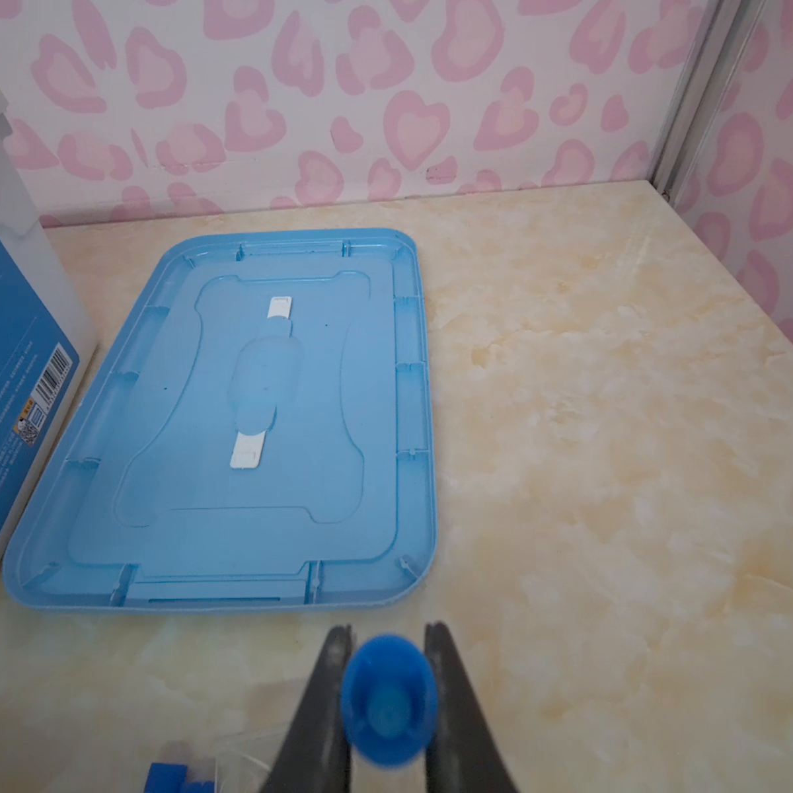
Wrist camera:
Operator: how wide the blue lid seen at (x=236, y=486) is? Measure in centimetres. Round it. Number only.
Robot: 25
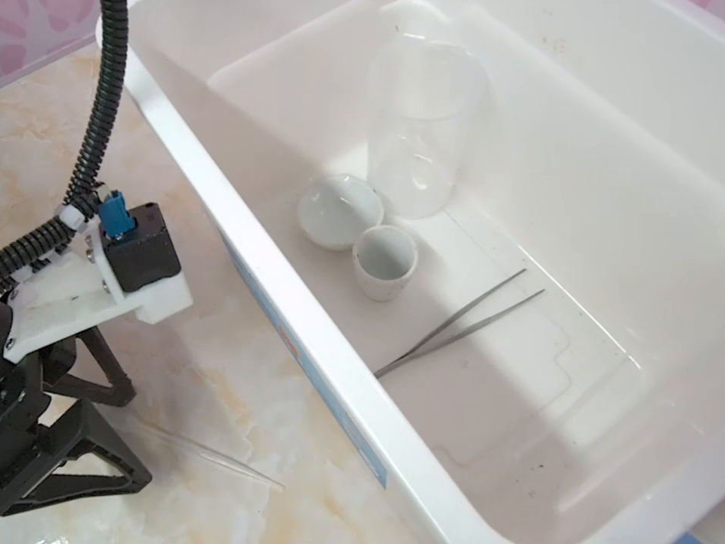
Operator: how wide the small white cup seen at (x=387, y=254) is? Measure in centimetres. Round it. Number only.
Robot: 5
